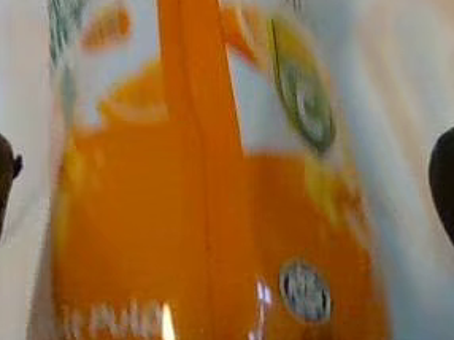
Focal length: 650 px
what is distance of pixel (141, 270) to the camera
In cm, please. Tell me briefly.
Measured from the camera, pixel (141, 270) is 9.1cm away.
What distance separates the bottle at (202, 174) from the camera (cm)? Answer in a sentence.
The photo places the bottle at (202, 174) at a depth of 9.4cm.
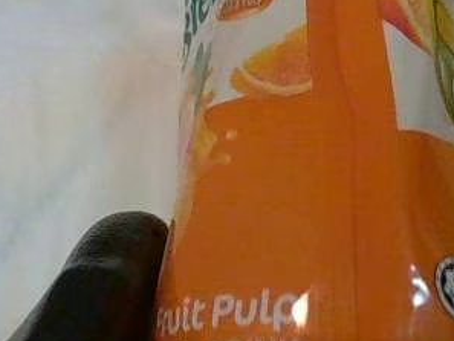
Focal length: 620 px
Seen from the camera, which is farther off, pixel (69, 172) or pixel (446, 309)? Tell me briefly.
For pixel (69, 172) versus pixel (446, 309), the deeper object is pixel (69, 172).
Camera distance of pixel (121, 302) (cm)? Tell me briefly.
Measured from the camera, pixel (121, 302) is 7.3cm away.
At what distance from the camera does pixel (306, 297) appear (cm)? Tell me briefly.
From the viewpoint of this photo, pixel (306, 297) is 6.4cm away.
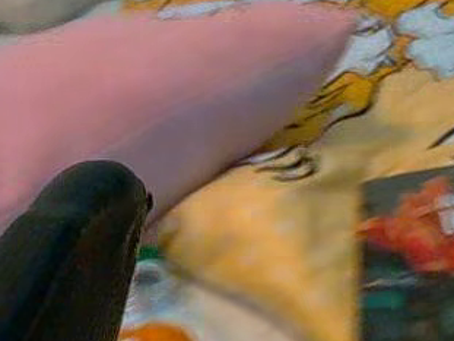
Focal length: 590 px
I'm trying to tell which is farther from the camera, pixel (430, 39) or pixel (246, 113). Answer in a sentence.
As for pixel (430, 39) and pixel (246, 113), the farther away is pixel (430, 39).
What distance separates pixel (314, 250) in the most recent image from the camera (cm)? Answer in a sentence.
Measured from the camera, pixel (314, 250) in the most recent image is 34.4cm away.
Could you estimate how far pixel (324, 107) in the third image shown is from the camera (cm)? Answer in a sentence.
The z-distance from the camera to pixel (324, 107) in the third image shown is 53.0cm.
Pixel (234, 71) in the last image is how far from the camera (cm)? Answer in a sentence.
Pixel (234, 71) in the last image is at a depth of 40.5cm.
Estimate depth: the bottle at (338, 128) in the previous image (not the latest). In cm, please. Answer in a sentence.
The bottle at (338, 128) in the previous image (not the latest) appears at a camera distance of 7.2cm.
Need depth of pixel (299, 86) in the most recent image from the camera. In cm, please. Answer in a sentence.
As far as I can tell, pixel (299, 86) in the most recent image is 42.6cm from the camera.
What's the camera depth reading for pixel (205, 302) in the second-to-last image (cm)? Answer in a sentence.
The distance between the lens and pixel (205, 302) in the second-to-last image is 7.0cm.
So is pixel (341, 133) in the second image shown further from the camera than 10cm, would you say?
no
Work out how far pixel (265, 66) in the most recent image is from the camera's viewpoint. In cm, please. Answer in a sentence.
From the lens, pixel (265, 66) in the most recent image is about 41.1cm away.
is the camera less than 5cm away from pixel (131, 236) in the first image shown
no
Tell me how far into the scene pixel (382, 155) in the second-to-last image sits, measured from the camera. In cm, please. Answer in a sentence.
The distance from the camera to pixel (382, 155) in the second-to-last image comes out to 7.0cm.
